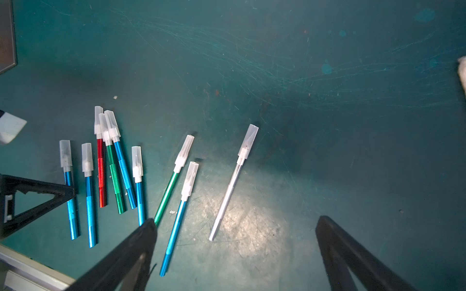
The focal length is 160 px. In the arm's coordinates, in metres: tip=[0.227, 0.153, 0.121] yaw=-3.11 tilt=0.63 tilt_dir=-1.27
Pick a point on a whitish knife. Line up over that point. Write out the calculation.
Whitish knife: pixel (228, 194)
Going straight down, the gripper lands at: (250, 193)
Gap right in the image ≈ -0.029 m
Gap up in the image ≈ -0.001 m
Image right, in the arm's axes = (cos(yaw), sin(yaw)) = (cos(-3.11), sin(-3.11)) = (-1.000, -0.032)
Image up, in the arm's axes = (-sin(yaw), cos(yaw)) = (0.032, -1.000)
Move = gap right × image right + gap up × image up = -0.029 × (-1.000, -0.032) + (-0.001) × (0.032, -1.000) = (0.029, 0.002) m
Target = tip + move = (0.227, 0.153) + (0.029, 0.002) = (0.256, 0.155) m
Distance to move = √(0.029² + 0.002²) = 0.029 m
Lined up to begin with (within 0.02 m)? 0.029 ≥ 0.02, so no
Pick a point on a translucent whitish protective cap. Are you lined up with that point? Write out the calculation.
Translucent whitish protective cap: pixel (87, 157)
Going straight down, the gripper lands at: (250, 193)
Gap right in the image ≈ -0.247 m
Gap up in the image ≈ 0.041 m
Image right, in the arm's axes = (cos(yaw), sin(yaw)) = (cos(-3.11), sin(-3.11)) = (-1.000, -0.032)
Image up, in the arm's axes = (-sin(yaw), cos(yaw)) = (0.032, -1.000)
Move = gap right × image right + gap up × image up = -0.247 × (-1.000, -0.032) + 0.041 × (0.032, -1.000) = (0.248, -0.033) m
Target = tip + move = (0.227, 0.153) + (0.248, -0.033) = (0.475, 0.120) m
Distance to move = √(0.248² + (-0.033)²) = 0.250 m
Lined up (within 0.02 m)? 0.250 ≥ 0.02, so no
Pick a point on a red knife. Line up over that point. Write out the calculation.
Red knife: pixel (101, 177)
Going straight down, the gripper lands at: (250, 193)
Gap right in the image ≈ -0.222 m
Gap up in the image ≈ 0.014 m
Image right, in the arm's axes = (cos(yaw), sin(yaw)) = (cos(-3.11), sin(-3.11)) = (-1.000, -0.032)
Image up, in the arm's axes = (-sin(yaw), cos(yaw)) = (0.032, -1.000)
Move = gap right × image right + gap up × image up = -0.222 × (-1.000, -0.032) + 0.014 × (0.032, -1.000) = (0.222, -0.007) m
Target = tip + move = (0.227, 0.153) + (0.222, -0.007) = (0.449, 0.146) m
Distance to move = √(0.222² + (-0.007)²) = 0.222 m
Lined up to begin with (within 0.02 m)? 0.222 ≥ 0.02, so no
